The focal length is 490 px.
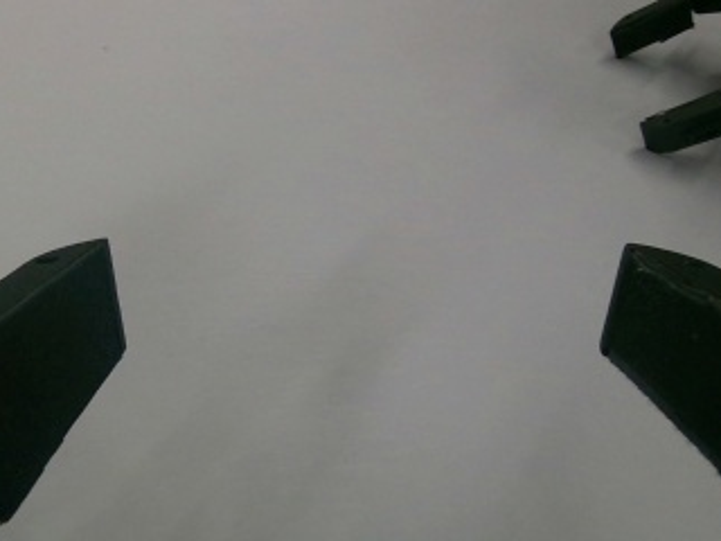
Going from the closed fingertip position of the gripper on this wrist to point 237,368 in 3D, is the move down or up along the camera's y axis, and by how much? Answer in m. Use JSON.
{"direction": "down", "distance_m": 0.031}

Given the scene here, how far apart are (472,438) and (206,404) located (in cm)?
10.0

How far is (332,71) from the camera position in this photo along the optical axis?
273 millimetres

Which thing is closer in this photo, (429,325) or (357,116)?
(429,325)

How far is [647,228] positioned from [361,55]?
0.584 ft

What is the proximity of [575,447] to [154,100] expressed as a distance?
0.251 meters

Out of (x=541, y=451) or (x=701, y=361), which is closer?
(x=701, y=361)

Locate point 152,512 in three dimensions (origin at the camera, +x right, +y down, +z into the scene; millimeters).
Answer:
(-69, 80, 156)

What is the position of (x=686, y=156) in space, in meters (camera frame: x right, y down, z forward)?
(0.177, -0.062, 0.277)

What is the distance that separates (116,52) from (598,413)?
296 millimetres

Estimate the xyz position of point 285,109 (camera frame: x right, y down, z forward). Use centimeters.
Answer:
(-4.0, -8.5, 25.4)

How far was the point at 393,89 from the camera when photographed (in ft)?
0.894

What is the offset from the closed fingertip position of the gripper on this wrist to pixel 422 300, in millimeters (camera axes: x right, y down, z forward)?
(23, 6, 97)

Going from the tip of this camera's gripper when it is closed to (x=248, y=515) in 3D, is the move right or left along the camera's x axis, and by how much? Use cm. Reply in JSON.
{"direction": "left", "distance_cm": 4.1}

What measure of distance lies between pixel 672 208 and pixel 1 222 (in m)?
0.318

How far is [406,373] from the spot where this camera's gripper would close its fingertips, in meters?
0.089

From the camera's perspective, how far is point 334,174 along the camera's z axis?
237 millimetres

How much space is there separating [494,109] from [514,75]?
3.4 cm

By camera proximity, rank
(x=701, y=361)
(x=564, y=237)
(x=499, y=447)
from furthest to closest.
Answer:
(x=564, y=237) → (x=499, y=447) → (x=701, y=361)

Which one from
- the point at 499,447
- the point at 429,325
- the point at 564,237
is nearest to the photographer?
the point at 499,447

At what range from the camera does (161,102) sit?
0.809 ft

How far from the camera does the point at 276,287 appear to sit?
8.02 inches

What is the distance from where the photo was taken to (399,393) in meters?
0.190

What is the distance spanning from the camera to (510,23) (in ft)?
1.037

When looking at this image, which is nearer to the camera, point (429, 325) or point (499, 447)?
point (499, 447)

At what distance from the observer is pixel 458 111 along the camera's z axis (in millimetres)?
269

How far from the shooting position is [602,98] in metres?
0.291
